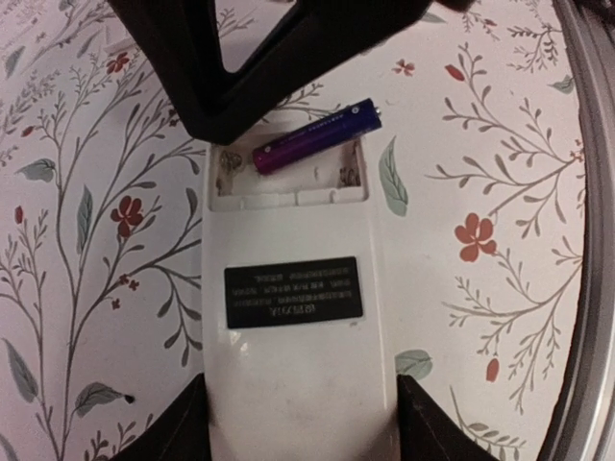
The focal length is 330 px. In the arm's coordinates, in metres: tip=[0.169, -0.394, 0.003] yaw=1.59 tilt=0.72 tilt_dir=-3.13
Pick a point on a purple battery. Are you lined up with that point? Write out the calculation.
Purple battery: at (356, 120)
Where the gripper would land, going straight down: (305, 391)
Error right in the picture ≈ 0.016 m
Error up in the picture ≈ 0.081 m
Picture right, in the arm's axes = (cos(yaw), sin(yaw)) = (cos(1.59), sin(1.59)) = (-0.019, 1.000)
Picture up, in the arm's axes = (-sin(yaw), cos(yaw)) = (-1.000, -0.019)
Move = error right × picture right + error up × picture up = 0.016 × (-0.019, 1.000) + 0.081 × (-1.000, -0.019) = (-0.081, 0.014) m
New position = tip + move = (0.169, -0.394) + (-0.081, 0.014) = (0.088, -0.380) m
Distance to move = √((-0.081)² + 0.014²) = 0.082 m
Lined up (within 0.02 m)? 0.082 ≥ 0.02, so no
